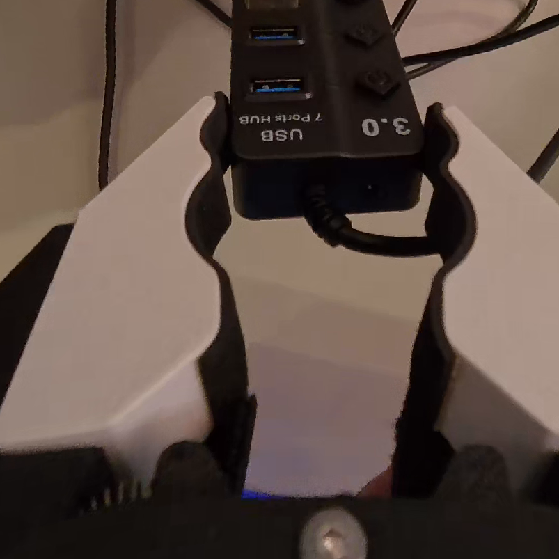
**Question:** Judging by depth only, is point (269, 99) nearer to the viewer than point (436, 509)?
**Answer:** No

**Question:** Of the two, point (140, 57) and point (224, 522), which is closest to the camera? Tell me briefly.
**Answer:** Of point (140, 57) and point (224, 522), nearest the camera position is point (224, 522).

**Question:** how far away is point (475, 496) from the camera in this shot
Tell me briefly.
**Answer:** Point (475, 496) lies at roughly 6.0 centimetres from the camera.

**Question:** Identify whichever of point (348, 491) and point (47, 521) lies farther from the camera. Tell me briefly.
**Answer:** Between point (348, 491) and point (47, 521), the one lying at greater depth is point (348, 491).

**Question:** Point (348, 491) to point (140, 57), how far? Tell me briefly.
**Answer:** From point (348, 491) to point (140, 57) it is 28.9 centimetres.

